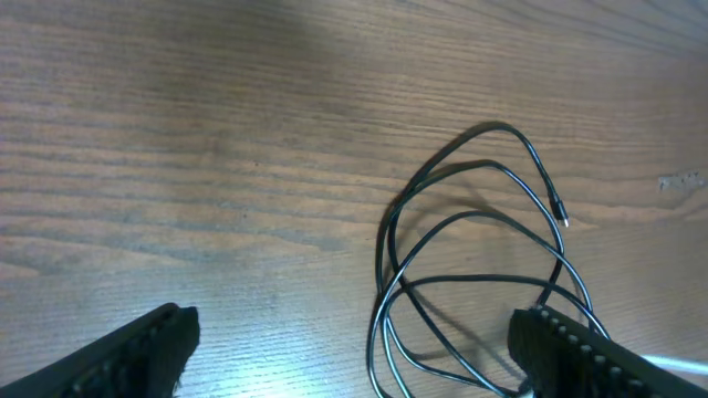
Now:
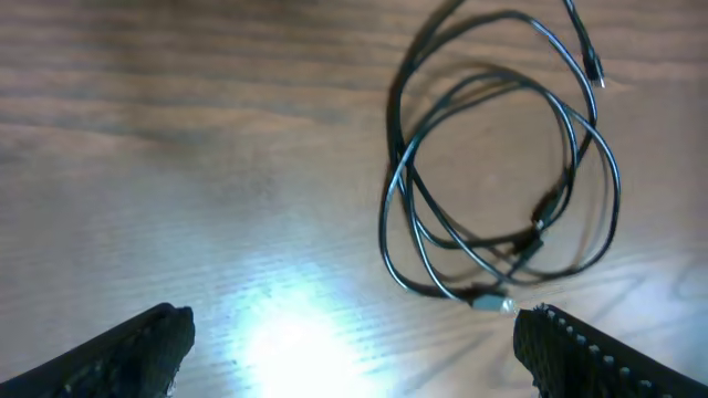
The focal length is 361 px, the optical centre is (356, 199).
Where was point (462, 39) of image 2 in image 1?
[447, 182]
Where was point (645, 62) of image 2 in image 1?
[603, 205]
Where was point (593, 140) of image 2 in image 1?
[563, 267]
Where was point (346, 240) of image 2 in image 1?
[337, 355]
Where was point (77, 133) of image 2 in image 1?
[118, 250]
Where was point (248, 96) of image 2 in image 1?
[265, 225]
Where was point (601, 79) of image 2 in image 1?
[565, 219]
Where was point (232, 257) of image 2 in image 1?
[231, 367]
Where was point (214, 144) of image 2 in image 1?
[230, 264]
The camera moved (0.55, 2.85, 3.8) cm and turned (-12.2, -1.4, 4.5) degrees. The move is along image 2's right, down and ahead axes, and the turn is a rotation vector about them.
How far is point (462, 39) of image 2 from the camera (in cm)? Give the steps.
Match in image 1: (447, 182)
Lens distortion: small
With the camera's turn undone = (447, 182) rotated by (12.2, 1.4, -4.5) degrees = (455, 95)
Shift in y = 95 - 39 = 56 px
Pixels from centre = 95 - 199 = -104 px
Depth = (focal length * move down - pixels from centre * move ahead) / shift = (361 * 2.85 - (-104) * 3.8) / 56 = (1028.85 - (-395.2)) / 56 = 1424.05 / 56 = 25.4 cm
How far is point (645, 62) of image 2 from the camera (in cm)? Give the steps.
Match in image 1: (603, 205)
Lens distortion: small
With the camera's turn undone = (603, 205) rotated by (12.2, 1.4, -4.5) degrees = (619, 106)
Shift in y = 106 - 62 = 44 px
Pixels from centre = 106 - 199 = -93 px
Depth = (focal length * move down - pixels from centre * move ahead) / shift = (361 * 2.85 - (-93) * 3.8) / 44 = (1028.85 - (-353.4)) / 44 = 1382.25 / 44 = 31.4 cm
